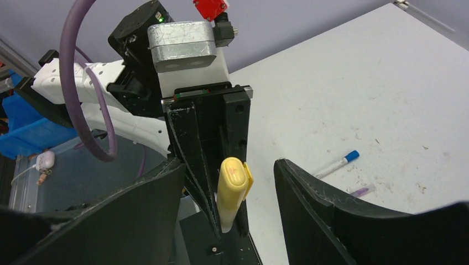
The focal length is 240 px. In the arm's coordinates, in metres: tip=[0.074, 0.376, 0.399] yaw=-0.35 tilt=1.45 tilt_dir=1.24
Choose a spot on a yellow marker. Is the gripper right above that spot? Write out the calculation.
Yellow marker: pixel (235, 181)
Spot straight below the gripper: (228, 161)
Error right in the image ≈ 0.005 m
Error up in the image ≈ -0.013 m
Image right, in the arm's axes = (cos(yaw), sin(yaw)) = (cos(-0.35), sin(-0.35)) = (0.939, -0.343)
Image up, in the arm's axes = (-sin(yaw), cos(yaw)) = (0.343, 0.939)
Move = error right × image right + error up × image up = 0.005 × (0.939, -0.343) + (-0.013) × (0.343, 0.939) = (0.000, -0.014) m
Target = tip + move = (0.074, 0.376) + (0.000, -0.014) = (0.074, 0.362) m
Distance to move = √(0.000² + (-0.014)²) = 0.014 m
Lined up (within 0.02 m)? 0.014 < 0.02, so yes
